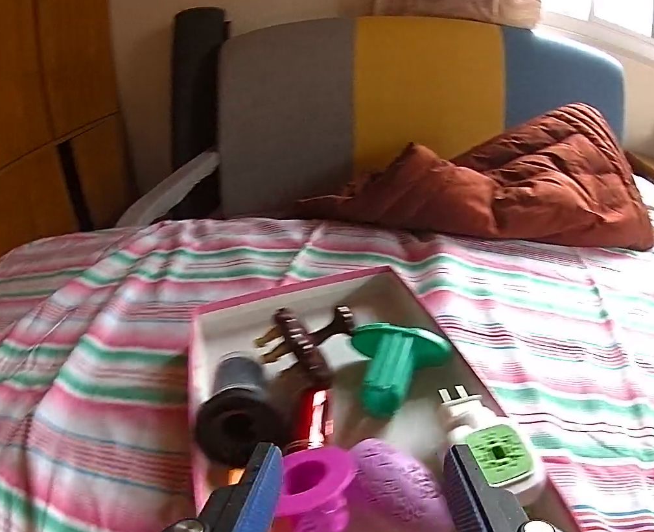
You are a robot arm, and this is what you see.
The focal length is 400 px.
| the spot at pixel (594, 274) depth value | 0.42 m |
| more remote of the spot at pixel (215, 375) and the spot at pixel (55, 212) | The spot at pixel (55, 212) |
| the spot at pixel (301, 435) depth | 0.22 m |
| the spot at pixel (234, 415) depth from viewpoint | 0.22 m |
| measured depth of the spot at pixel (95, 107) | 1.14 m |
